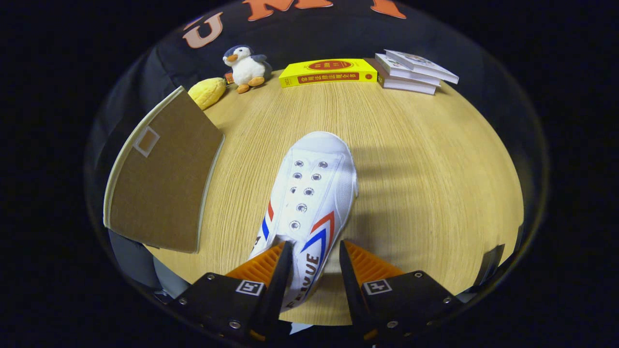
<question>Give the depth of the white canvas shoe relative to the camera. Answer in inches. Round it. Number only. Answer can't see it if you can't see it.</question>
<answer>6</answer>
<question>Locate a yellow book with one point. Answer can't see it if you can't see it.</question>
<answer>[329, 72]</answer>
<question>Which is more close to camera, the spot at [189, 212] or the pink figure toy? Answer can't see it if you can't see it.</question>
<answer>can't see it</answer>
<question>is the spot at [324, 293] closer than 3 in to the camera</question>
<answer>no</answer>
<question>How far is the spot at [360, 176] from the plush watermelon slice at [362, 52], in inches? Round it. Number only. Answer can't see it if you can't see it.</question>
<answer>can't see it</answer>
